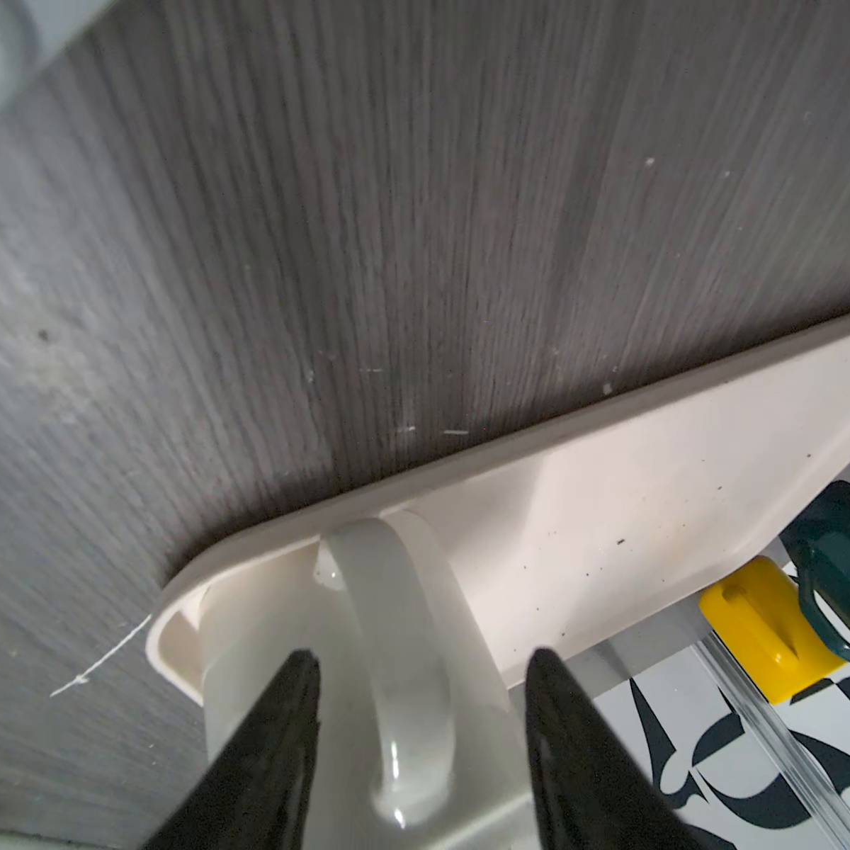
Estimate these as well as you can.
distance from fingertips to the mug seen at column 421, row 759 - 1.3 cm
